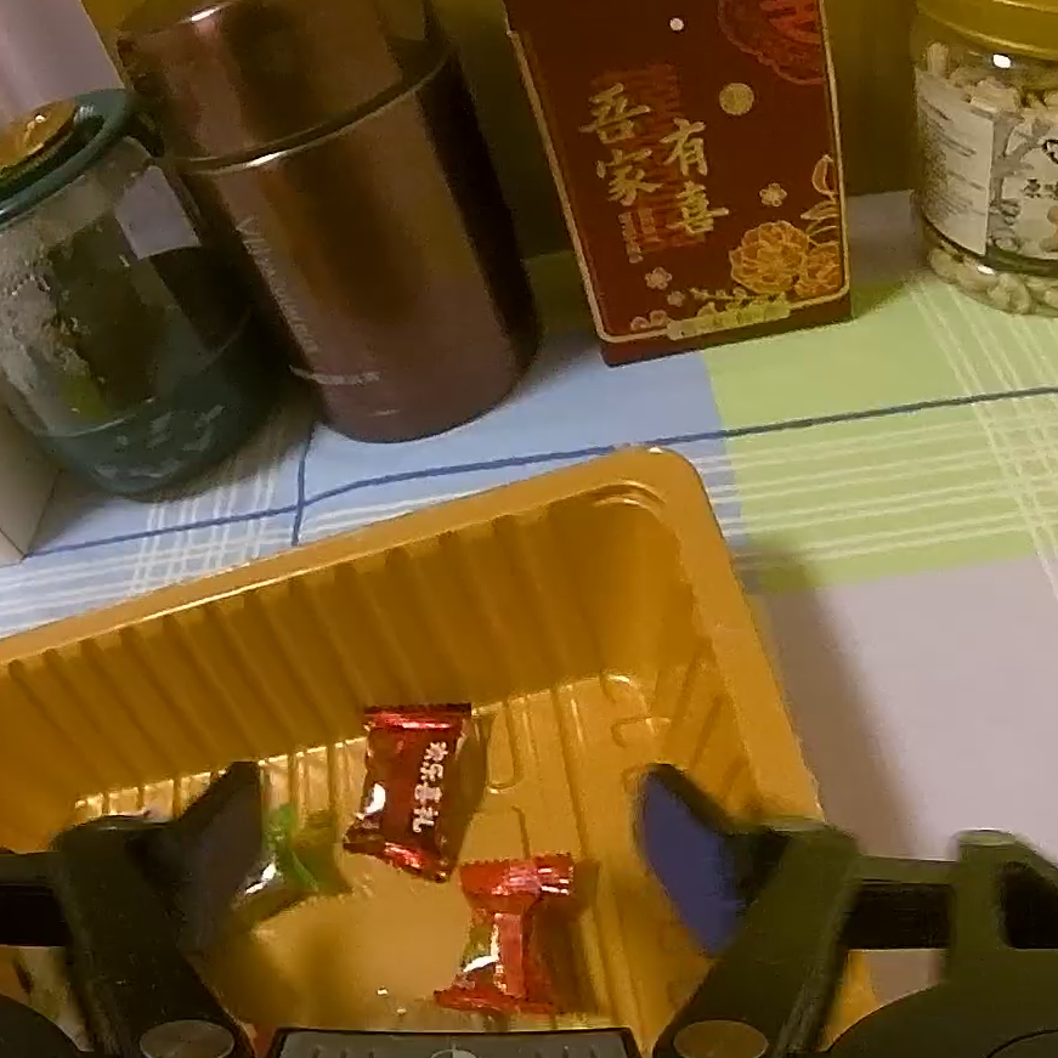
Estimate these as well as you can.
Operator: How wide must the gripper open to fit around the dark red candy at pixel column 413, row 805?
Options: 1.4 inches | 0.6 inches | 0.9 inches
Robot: 1.4 inches
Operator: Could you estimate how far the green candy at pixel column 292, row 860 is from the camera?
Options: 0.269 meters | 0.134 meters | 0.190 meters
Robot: 0.269 meters
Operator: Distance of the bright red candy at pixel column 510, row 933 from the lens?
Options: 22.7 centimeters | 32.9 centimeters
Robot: 22.7 centimeters
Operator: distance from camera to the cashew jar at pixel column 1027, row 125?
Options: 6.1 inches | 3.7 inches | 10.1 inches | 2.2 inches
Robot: 10.1 inches
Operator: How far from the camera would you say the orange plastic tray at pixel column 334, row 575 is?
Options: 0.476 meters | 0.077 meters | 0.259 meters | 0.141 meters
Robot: 0.259 meters
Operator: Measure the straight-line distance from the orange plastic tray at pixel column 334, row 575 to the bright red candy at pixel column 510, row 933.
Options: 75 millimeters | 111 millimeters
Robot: 111 millimeters
